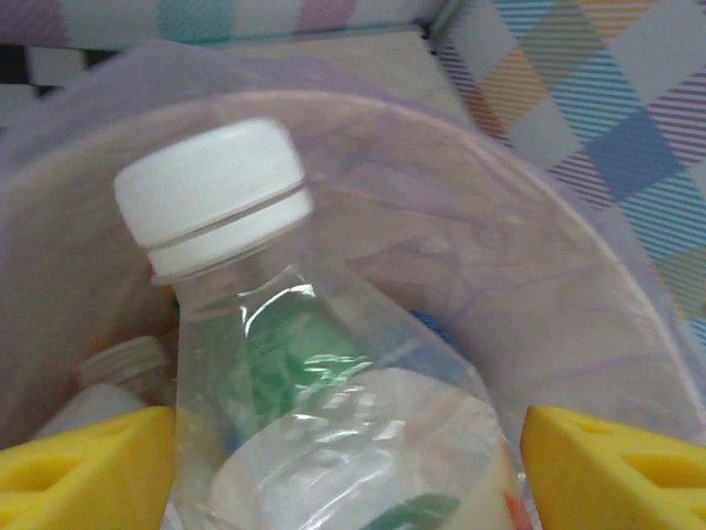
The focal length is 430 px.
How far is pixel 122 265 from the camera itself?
161mm

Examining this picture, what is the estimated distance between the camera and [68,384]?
0.200m

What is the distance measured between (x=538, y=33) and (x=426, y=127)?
1.795 ft

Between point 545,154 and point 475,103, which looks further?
point 475,103

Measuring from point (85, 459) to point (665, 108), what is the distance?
0.628m

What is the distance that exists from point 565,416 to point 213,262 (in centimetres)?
7.1

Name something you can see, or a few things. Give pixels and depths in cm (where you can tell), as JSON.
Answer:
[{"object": "clear white-capped bottle", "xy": [331, 364]}, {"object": "bin", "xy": [496, 254], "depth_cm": 20.3}]

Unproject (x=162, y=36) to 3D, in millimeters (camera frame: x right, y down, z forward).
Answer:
(-204, -254, 474)

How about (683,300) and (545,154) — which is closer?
(683,300)

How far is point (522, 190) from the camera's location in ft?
0.562

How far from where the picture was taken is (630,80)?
0.512 m

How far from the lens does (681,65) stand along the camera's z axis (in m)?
0.470

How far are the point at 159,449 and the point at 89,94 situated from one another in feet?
0.279

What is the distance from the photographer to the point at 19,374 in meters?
0.152

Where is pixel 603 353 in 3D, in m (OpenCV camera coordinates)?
(0.114, 0.039, 0.190)

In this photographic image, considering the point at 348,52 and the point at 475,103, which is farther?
the point at 475,103

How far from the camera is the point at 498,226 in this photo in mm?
189

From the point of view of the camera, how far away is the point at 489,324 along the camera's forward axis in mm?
233
